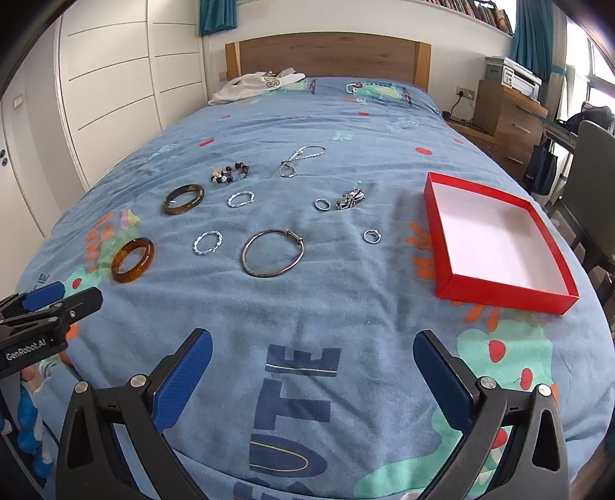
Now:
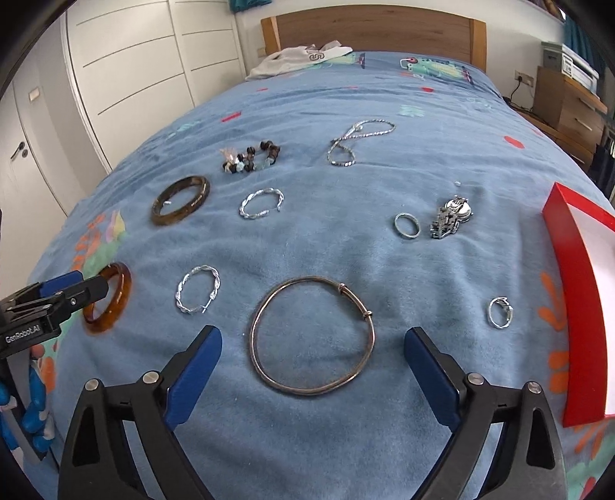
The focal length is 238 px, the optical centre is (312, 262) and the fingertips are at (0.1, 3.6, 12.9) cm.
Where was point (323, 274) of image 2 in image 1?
[278, 228]
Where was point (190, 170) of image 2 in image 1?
[186, 181]
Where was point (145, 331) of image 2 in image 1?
[173, 268]
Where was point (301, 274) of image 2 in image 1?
[267, 228]
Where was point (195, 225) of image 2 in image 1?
[199, 213]
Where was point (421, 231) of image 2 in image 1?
[330, 207]
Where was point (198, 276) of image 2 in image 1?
[207, 236]
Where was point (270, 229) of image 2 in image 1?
[248, 211]
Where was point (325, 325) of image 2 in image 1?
[280, 247]
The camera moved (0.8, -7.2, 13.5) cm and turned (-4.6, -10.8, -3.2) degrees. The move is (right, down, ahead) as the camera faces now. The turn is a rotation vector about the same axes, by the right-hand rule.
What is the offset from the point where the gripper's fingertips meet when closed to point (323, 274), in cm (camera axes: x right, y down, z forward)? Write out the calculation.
In image 1: (278, 228)
Lens distortion: small
Without the rotation = (278, 228) rotated by (4.6, 10.8, 3.2) degrees = (325, 208)
Disparity in y = 208 - 274 = -66 px
Pixels from centre = 208 - 262 = -54 px
Depth = (focal length * move down - pixels from centre * move ahead) / disparity = (238 * (-7.2) - (-54) * 13.5) / (-66) = (-1713.6 - (-729)) / (-66) = -984.6 / (-66) = 14.9 cm
Right of the camera = (x - centre x) * depth / focal length = (323 - 312) * 14.9 / 238 = 0.7 cm
Down from the camera = (y - centre y) * depth / focal length = (274 - 262) * 14.9 / 238 = 0.8 cm
Offset = (right, down, depth) - fingertips = (0.7, 0.8, 14.9) - (0.1, 3.6, 12.9) = (0.6, -2.8, 2.0) cm
Between the fingers? no
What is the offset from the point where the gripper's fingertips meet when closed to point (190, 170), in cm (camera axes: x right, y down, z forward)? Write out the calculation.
In image 1: (186, 181)
Lens distortion: too large to triangulate
Depth by eye: about 26.6 cm
Right of the camera: about -16.1 cm
Down from the camera: about -12.1 cm
Offset = (right, down, depth) - fingertips = (-16.1, -12.1, 26.6) - (0.1, 3.6, 12.9) = (-16.2, -15.7, 13.7) cm
Between the fingers? no
